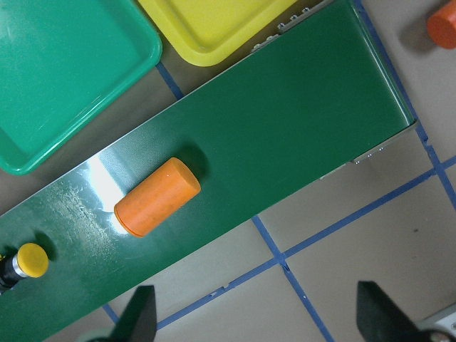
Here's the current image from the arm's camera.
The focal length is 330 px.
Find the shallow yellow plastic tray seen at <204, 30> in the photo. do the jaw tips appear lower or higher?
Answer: lower
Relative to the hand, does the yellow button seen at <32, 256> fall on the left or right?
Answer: left
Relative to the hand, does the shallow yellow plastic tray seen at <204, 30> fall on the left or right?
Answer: left
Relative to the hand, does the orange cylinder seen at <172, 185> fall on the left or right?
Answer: left
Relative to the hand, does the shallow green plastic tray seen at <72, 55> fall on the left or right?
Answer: left
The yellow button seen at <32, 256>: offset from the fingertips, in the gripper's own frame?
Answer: left by 230mm / down by 59mm / forward by 198mm
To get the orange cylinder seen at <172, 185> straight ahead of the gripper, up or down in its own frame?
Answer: up
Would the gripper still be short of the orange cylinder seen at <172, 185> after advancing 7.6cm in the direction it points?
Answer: yes
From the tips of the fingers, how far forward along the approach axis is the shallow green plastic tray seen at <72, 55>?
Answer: 258mm
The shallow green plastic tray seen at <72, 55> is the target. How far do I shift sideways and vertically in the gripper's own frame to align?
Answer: left by 202mm / up by 170mm
